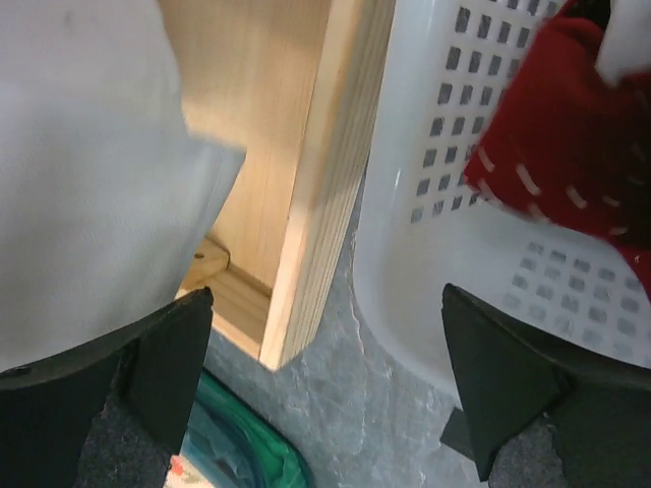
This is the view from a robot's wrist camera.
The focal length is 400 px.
Of the spot at (575, 437) and the skirt at (570, 133), the more distant from the viewpoint is the skirt at (570, 133).
Comparing how far the spot at (497, 425) and the spot at (193, 89) are from the camera, the nearer is the spot at (497, 425).
The distance of the spot at (431, 151) from the skirt at (570, 133) is about 4.7 centimeters.
The vector from the spot at (275, 381) to the spot at (193, 89) has a length of 26.3 centimeters.
Of the spot at (373, 28) and the spot at (431, 151), the one nearer the lens is the spot at (431, 151).
